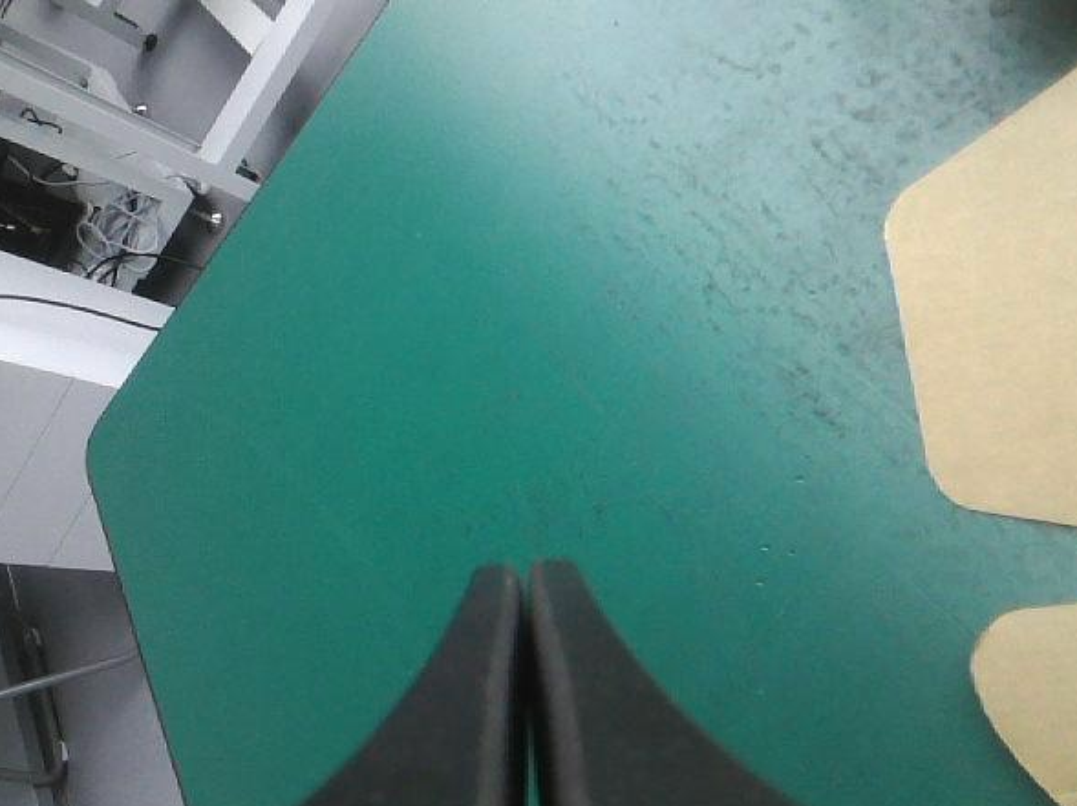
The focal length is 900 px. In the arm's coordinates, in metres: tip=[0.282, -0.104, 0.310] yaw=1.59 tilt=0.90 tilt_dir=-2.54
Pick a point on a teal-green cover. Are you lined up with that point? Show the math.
Teal-green cover: at (485, 275)
Going straight down, the gripper lands at: (936, 680)
Error right in the image: about -0.182 m
Error up in the image: about 0.213 m
Image right, in the arm's axes = (cos(yaw), sin(yaw)) = (cos(1.59), sin(1.59)) = (-0.019, 1.000)
Image up, in the arm's axes = (-sin(yaw), cos(yaw)) = (-1.000, -0.019)
Move = error right * image right + error up * image up = -0.182 * (-0.019, 1.000) + 0.213 * (-1.000, -0.019) = (-0.210, -0.186) m
Goal = tip + move = (0.282, -0.104) + (-0.210, -0.186) = (0.072, -0.290) m
Distance to move = sqrt((-0.210)^2 + (-0.186)^2) = 0.281 m
Lined up (within 0.02 m)? 0.281 >= 0.02, so no
